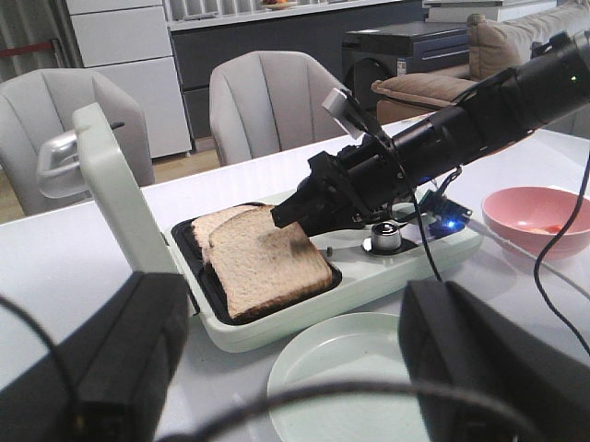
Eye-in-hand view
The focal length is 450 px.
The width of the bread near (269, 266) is 104 millimetres.
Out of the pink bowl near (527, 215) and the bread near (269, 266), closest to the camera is the bread.
